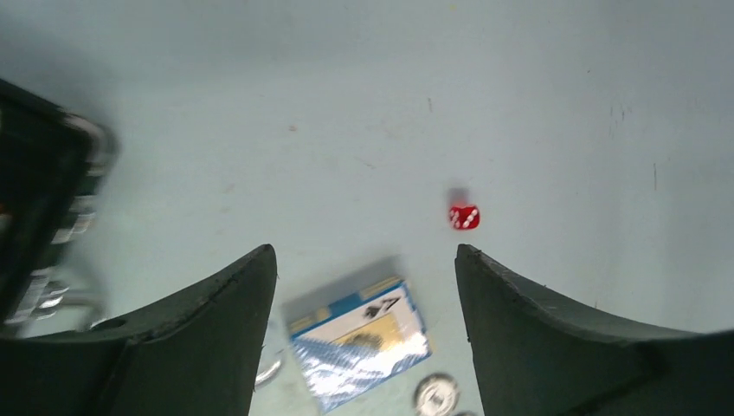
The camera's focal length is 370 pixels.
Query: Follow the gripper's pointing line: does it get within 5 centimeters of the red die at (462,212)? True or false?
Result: False.
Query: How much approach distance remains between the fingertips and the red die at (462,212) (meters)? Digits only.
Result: 0.097
